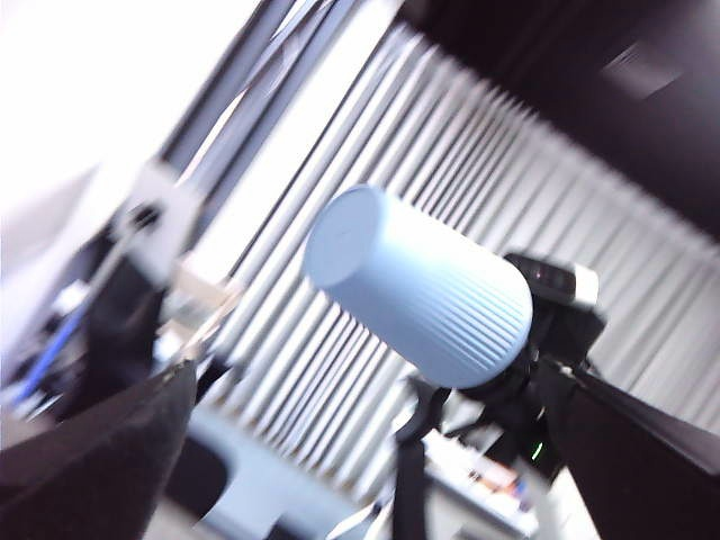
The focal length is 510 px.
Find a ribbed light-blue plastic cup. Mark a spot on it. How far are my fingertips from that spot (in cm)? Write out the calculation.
Where the fingertips would meet: at (367, 373), depth ≈ 13.3 cm
Ribbed light-blue plastic cup: at (435, 295), depth ≈ 32.1 cm
Forward = object depth - fingertip depth = 32.1 - 13.3 = 18.8 cm
Right of the fingertips ≈ 4.3 cm
Down from the fingertips ≈ -1.1 cm
Distance = sqrt(forward^2 + right^2 + down^2) = sqrt(18.8^2 + 4.3^2 + (-1.1)^2) = 19.3 cm
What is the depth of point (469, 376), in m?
0.34
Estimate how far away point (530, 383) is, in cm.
43.0
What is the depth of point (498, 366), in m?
0.34
